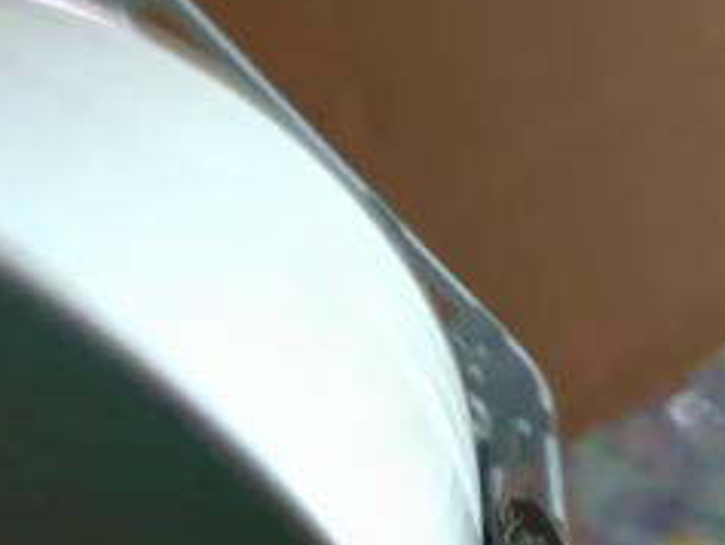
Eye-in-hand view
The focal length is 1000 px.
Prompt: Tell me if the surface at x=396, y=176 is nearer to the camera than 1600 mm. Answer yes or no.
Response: yes

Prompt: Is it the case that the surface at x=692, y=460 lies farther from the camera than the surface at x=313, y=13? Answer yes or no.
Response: yes

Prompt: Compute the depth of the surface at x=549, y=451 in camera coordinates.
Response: It's 542 mm away.

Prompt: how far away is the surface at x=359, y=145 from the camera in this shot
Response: It's about 728 mm away.

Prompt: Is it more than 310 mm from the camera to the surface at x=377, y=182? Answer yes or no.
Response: yes

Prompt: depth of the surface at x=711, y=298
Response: That's 738 mm.

